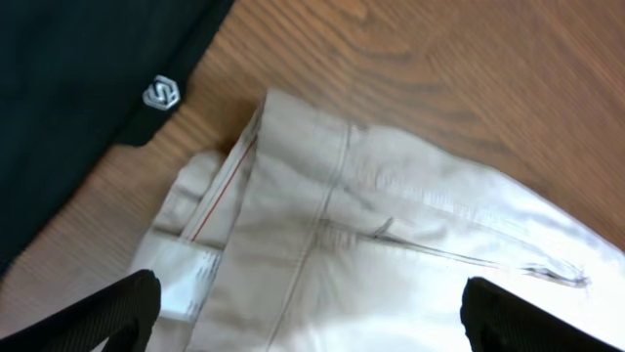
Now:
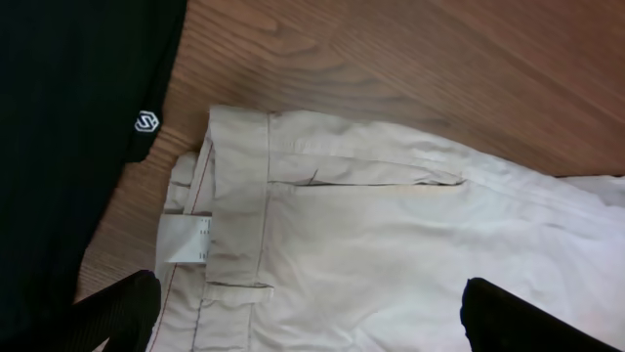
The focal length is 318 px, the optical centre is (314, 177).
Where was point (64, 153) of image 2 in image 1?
[30, 108]
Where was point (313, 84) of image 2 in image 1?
[395, 100]
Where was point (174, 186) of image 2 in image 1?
[177, 193]
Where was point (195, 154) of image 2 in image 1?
[221, 156]
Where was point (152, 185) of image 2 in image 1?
[146, 183]
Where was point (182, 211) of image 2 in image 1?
[180, 233]
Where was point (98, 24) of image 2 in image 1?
out of view
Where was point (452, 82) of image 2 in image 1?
[562, 141]
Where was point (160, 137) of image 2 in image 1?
[175, 120]
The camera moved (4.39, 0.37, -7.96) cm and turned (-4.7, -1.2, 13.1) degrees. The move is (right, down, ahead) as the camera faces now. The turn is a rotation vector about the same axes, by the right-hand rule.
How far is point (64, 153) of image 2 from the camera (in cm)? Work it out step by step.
Same point in image 1: (30, 108)
Lens distortion: small
With the camera's turn undone = (30, 108) rotated by (4.7, 1.2, -13.1) degrees = (27, 148)
Parallax in x = 27 - 64 = -37 px
Pixels from centre = 27 - 314 = -287 px
Depth = (focal length × move right - pixels from centre × move ahead) / parallax = (318 × 4.39 - (-287) × (-7.96)) / (-37) = (1396.02 - 2284.52) / (-37) = -888.5 / (-37) = 24.0 cm
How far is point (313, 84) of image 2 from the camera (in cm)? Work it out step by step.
Same point in image 1: (395, 100)
Lens distortion: small
With the camera's turn undone = (395, 100) rotated by (4.7, 1.2, -13.1) degrees = (381, 54)
Parallax in x = 381 - 313 = 68 px
Pixels from centre = 381 - 314 = 67 px
Depth = (focal length × move right - pixels from centre × move ahead) / parallax = (318 × 4.39 - 67 × (-7.96)) / 68 = (1396.02 - (-533.32)) / 68 = 1929.34 / 68 = 28.4 cm
